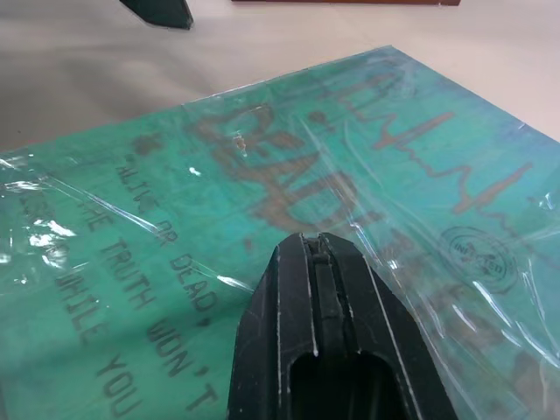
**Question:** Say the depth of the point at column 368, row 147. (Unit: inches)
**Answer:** 5.5 in

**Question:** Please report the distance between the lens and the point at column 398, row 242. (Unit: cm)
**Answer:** 11.0 cm

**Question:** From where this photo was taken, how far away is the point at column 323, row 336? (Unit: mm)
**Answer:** 61 mm

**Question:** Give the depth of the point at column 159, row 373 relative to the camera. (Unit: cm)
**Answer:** 8.2 cm

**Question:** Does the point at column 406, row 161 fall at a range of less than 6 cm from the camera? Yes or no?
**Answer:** No

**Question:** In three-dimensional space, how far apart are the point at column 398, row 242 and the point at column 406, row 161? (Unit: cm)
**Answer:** 3.9 cm

